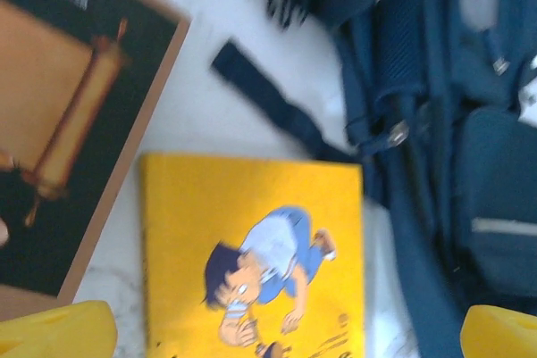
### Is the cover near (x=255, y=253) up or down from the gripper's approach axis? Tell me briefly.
Move the gripper down.

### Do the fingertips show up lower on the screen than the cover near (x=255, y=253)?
Yep.

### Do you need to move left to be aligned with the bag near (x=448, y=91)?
Nope

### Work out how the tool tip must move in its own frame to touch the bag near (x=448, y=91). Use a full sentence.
You'd move 11.8 cm to the right, 2.4 cm up and 20.6 cm forward.

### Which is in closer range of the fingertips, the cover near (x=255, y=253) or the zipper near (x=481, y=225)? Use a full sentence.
From the fingertips, the nearer of the cover near (x=255, y=253) and the zipper near (x=481, y=225) is the cover.

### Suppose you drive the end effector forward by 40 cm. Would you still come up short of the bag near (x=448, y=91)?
Nope

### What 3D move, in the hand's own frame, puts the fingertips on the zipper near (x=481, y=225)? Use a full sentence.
The gripper should go 14.7 cm to the right, 6.7 cm down and 16.1 cm forward.

